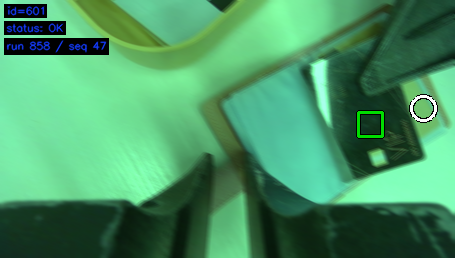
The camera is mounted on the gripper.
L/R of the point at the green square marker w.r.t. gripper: Right
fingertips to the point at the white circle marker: 5 inches
